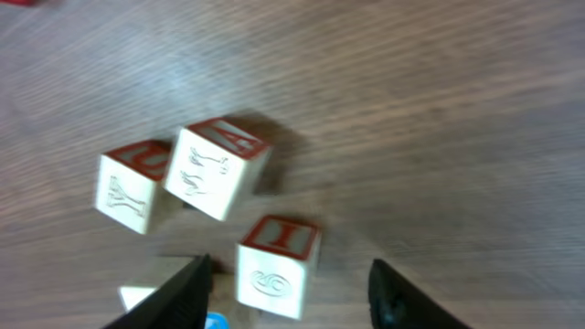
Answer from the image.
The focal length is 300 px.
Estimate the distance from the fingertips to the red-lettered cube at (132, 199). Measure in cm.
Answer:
8.1 cm
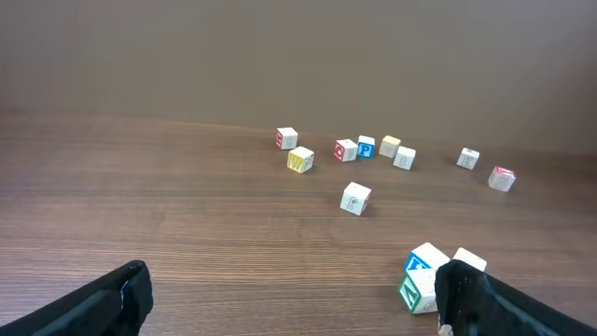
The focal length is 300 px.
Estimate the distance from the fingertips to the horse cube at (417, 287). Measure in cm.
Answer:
23.0 cm
